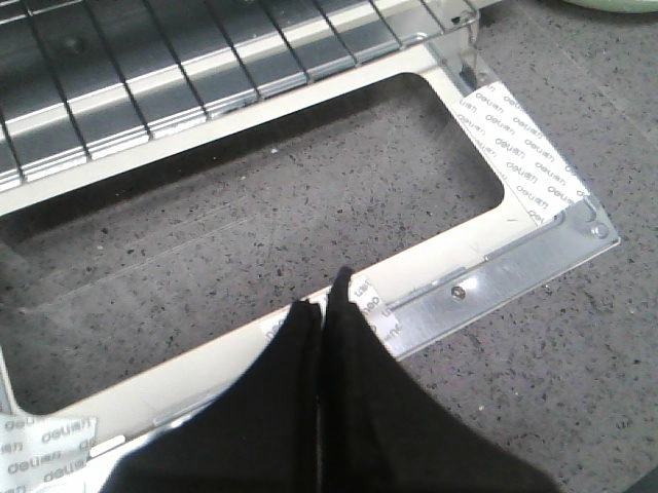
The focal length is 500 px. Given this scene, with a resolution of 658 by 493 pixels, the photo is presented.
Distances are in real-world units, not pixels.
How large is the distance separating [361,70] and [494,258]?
0.390ft

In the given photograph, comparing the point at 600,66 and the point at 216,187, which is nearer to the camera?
the point at 216,187

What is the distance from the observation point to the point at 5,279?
239mm

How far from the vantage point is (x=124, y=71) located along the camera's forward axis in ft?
0.808

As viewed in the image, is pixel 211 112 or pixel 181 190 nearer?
pixel 211 112

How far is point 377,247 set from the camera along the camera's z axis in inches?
10.23

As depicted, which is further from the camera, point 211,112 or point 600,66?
point 600,66

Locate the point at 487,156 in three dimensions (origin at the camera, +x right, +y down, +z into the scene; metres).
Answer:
(0.078, -0.033, 0.249)

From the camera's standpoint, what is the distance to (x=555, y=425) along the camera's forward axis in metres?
0.227

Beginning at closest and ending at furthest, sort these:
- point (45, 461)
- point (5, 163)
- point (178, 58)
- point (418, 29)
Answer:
point (45, 461) < point (5, 163) < point (178, 58) < point (418, 29)

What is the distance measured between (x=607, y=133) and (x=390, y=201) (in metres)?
0.145

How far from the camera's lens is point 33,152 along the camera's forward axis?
0.733 feet

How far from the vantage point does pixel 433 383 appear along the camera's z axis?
0.231 m

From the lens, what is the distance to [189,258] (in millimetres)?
251

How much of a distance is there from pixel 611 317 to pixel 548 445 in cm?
7.3

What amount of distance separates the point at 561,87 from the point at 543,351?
17.3cm

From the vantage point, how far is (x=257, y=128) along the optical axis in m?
0.289

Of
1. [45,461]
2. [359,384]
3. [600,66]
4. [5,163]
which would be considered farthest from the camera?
[600,66]

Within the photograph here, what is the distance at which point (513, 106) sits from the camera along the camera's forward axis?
0.257m

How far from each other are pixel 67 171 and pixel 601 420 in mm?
264

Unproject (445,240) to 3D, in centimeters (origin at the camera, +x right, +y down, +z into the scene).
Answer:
(5.2, 0.8, 22.7)

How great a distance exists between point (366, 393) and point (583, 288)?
21.9 cm

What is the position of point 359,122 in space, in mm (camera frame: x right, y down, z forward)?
(17, -59, 297)
